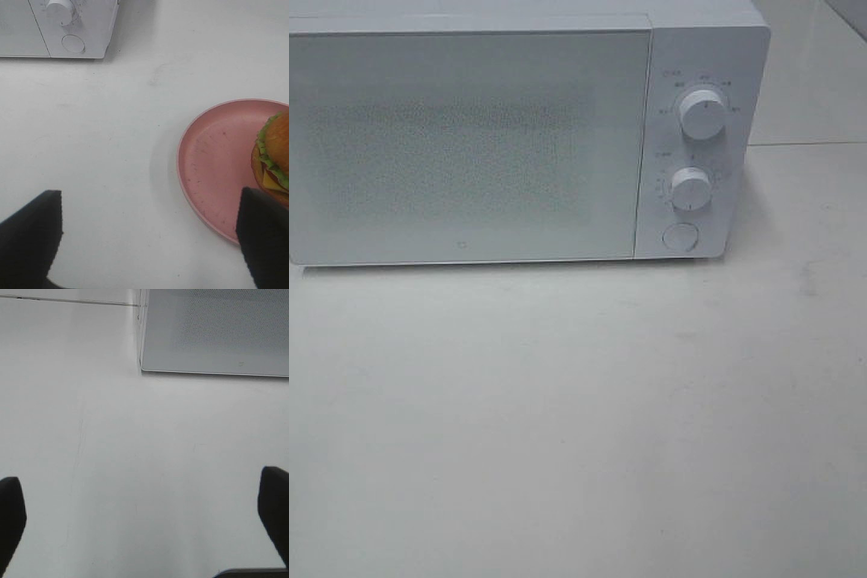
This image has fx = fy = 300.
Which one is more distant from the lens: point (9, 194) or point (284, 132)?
Point (9, 194)
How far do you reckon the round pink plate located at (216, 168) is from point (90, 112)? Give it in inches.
8.1 inches
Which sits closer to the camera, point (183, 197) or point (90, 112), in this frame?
Point (183, 197)
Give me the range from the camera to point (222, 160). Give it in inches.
15.5 inches
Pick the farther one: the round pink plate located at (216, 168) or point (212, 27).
Point (212, 27)
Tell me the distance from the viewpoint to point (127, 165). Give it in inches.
16.0 inches
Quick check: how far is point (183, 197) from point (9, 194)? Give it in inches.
8.7 inches
